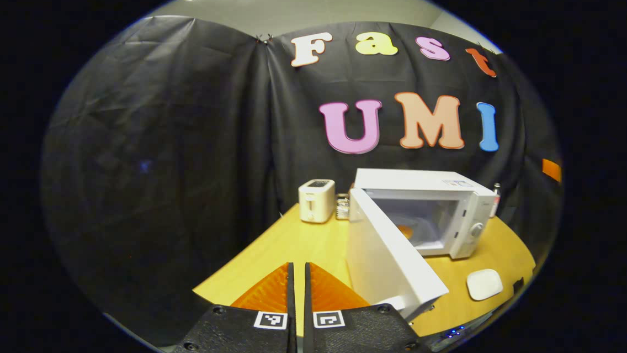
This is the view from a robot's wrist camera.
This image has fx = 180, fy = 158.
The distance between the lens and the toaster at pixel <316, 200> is 0.65 m.
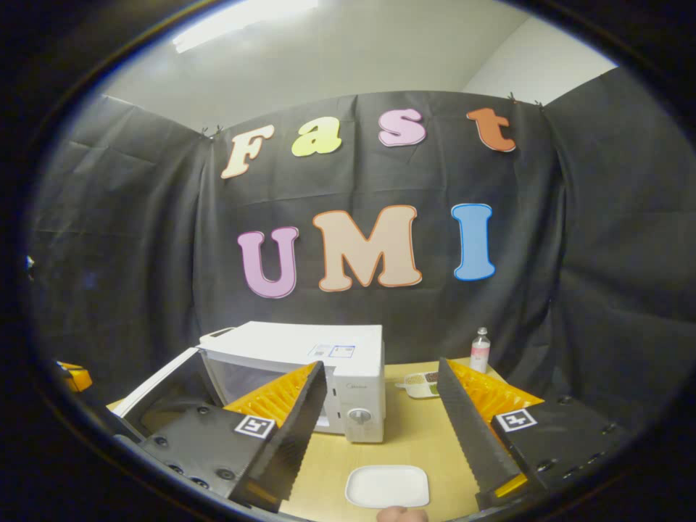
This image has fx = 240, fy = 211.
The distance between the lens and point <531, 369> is 0.68 m.
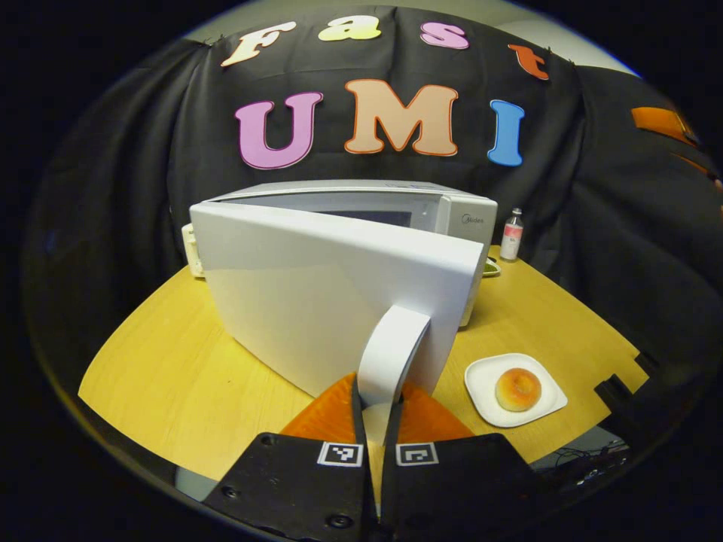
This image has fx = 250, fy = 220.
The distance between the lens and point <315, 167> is 0.67 m.
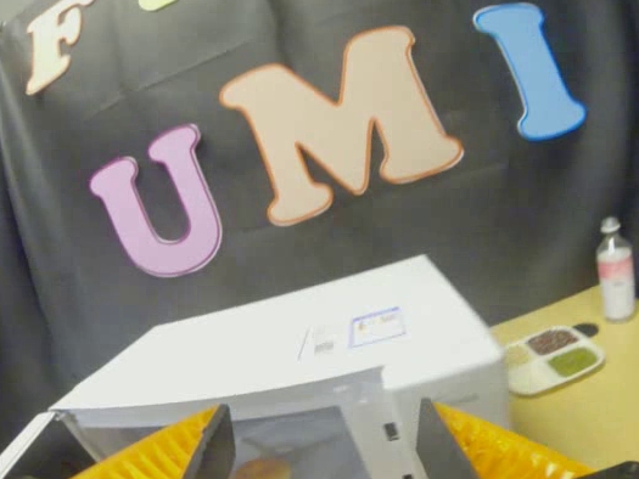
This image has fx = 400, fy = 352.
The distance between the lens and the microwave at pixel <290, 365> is 0.30 m.
